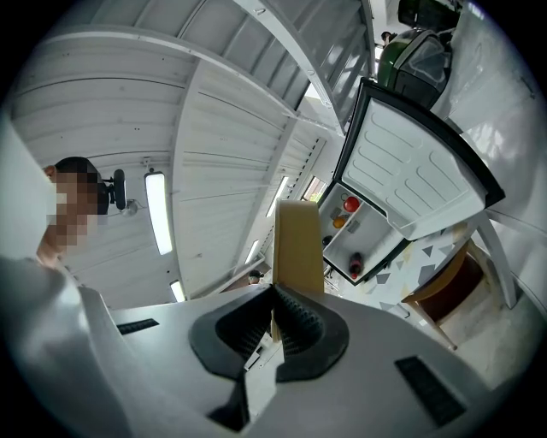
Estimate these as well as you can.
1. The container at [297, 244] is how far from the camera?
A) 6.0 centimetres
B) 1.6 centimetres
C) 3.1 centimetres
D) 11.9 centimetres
D)
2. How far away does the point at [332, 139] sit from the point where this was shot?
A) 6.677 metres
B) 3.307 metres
B)
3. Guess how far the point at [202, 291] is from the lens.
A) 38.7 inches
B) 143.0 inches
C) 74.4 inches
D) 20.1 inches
B)
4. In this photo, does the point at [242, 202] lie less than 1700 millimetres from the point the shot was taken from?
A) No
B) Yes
A)
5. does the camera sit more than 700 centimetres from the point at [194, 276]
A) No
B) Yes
A)
